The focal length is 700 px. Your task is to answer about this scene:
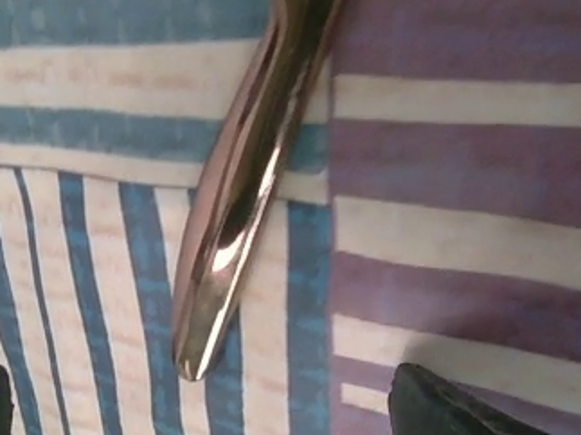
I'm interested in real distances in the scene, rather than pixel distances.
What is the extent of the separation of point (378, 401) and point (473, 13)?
83 millimetres

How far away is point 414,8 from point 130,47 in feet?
0.216

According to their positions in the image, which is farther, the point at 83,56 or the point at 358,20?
the point at 83,56

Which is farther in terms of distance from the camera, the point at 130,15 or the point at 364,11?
the point at 130,15

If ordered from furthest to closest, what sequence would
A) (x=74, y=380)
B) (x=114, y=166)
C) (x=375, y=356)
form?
(x=74, y=380)
(x=114, y=166)
(x=375, y=356)

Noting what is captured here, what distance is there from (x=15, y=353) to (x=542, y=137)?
180 mm

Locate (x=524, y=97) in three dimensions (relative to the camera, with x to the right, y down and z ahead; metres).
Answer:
(0.038, -0.019, 0.122)

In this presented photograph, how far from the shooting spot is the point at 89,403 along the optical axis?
21.5 centimetres

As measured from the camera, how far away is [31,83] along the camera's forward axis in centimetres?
18.0

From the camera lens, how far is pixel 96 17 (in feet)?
0.531

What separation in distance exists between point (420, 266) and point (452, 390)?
27mm

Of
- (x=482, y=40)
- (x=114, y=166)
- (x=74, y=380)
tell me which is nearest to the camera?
(x=482, y=40)

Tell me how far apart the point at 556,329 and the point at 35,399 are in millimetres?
174

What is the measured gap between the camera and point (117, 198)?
0.177 meters

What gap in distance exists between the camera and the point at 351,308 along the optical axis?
0.501 ft

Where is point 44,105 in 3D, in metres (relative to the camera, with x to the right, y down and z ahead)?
(-0.064, -0.029, 0.180)

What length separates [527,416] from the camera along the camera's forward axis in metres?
0.140

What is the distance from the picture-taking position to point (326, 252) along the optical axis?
0.152 m

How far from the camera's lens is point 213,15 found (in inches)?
5.76

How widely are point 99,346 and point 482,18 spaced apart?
138mm

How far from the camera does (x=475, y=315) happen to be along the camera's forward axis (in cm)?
13.9

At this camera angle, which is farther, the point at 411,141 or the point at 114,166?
the point at 114,166

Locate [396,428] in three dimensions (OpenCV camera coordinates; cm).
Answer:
(2.2, 4.4, 14.5)
